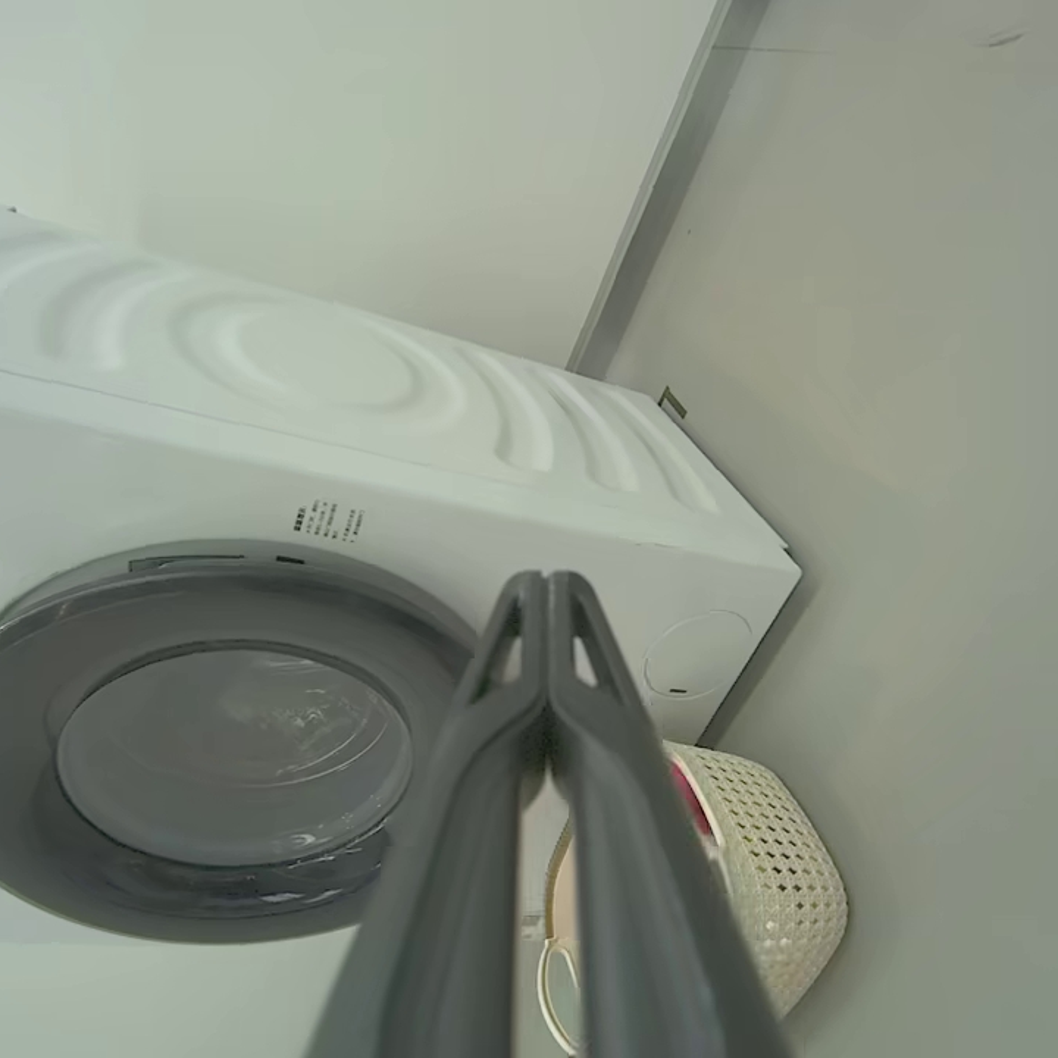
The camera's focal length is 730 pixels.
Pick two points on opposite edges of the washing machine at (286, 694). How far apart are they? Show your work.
Physical size ≈ 61.4 cm
Edges: (210, 272), (330, 933)
Apparent size = √((330 - 210)² + (933 - 272)²) = 672 px
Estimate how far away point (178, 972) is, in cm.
118.5
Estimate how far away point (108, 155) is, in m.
0.817
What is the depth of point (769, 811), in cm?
55.4
